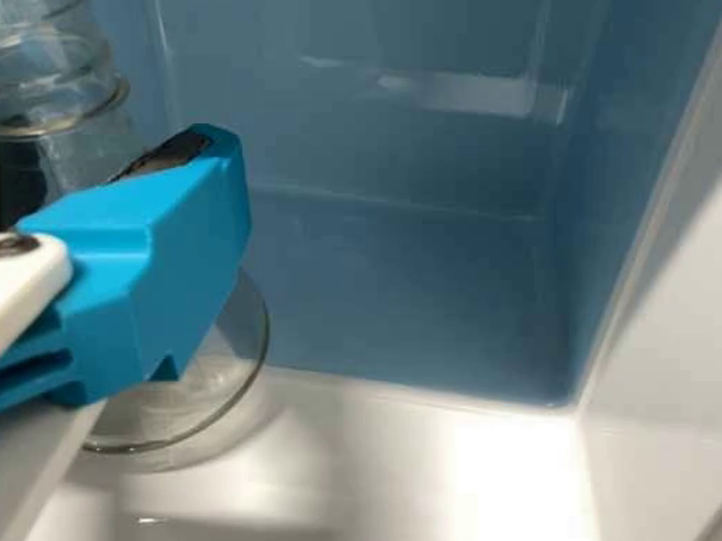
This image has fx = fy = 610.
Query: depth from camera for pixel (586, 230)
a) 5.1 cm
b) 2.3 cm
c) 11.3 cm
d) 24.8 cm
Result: d)
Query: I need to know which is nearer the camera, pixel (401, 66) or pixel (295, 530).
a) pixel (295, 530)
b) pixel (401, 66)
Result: a)
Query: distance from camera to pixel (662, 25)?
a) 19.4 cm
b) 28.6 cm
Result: a)
